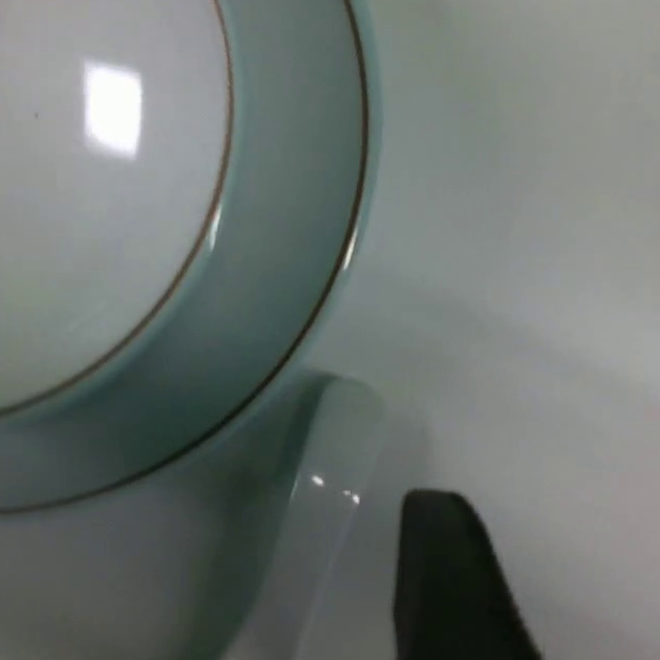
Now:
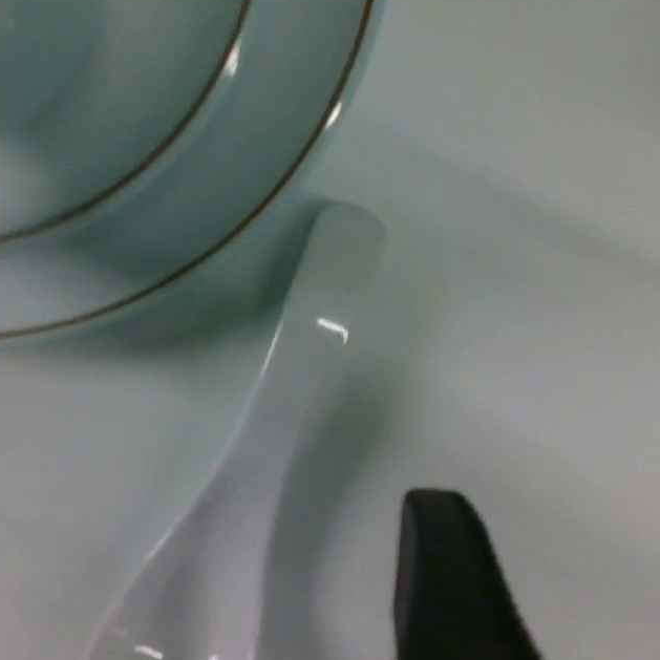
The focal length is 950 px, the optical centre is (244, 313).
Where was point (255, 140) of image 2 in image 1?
[261, 319]
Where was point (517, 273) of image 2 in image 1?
[511, 438]
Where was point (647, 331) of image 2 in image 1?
[639, 493]
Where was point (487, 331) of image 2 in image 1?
[485, 494]
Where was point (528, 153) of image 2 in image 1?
[515, 327]
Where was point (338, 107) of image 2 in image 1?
[337, 287]
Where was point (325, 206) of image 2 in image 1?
[328, 377]
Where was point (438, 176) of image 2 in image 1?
[432, 349]
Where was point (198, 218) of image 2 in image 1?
[209, 391]
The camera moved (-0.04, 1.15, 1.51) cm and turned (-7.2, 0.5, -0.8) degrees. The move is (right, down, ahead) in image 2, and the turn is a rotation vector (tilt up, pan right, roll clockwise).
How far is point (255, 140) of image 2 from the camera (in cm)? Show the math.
Same point in image 1: (261, 319)
Lens distortion: small
Without the rotation = (261, 319) rotated by (7.2, -0.5, 0.8) degrees = (254, 199)
Disparity in y = 199 - 140 = 59 px
Pixels from centre = 199 - 313 = -114 px
Depth = (focal length · move down - pixels from centre · move ahead) / disparity = (950 · 1.15 - (-114) · 1.51) / 59 = (1092.5 - (-172.14)) / 59 = 1264.64 / 59 = 21.4 cm
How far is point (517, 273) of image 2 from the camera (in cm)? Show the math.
Same point in image 1: (511, 438)
Lens distortion: small
Without the rotation = (511, 438) rotated by (7.2, -0.5, 0.8) degrees = (499, 321)
Disparity in y = 321 - 273 = 48 px
Pixels from centre = 321 - 313 = 8 px
Depth = (focal length · move down - pixels from centre · move ahead) / disparity = (950 · 1.15 - 8 · 1.51) / 48 = (1092.5 - 12.08) / 48 = 1080.42 / 48 = 22.5 cm
